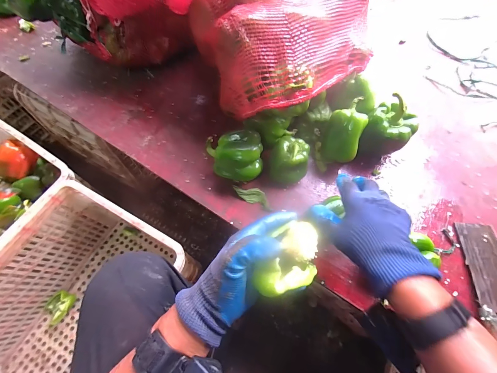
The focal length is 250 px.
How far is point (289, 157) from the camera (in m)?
0.447
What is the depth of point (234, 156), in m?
0.440
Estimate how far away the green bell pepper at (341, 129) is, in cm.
48.3
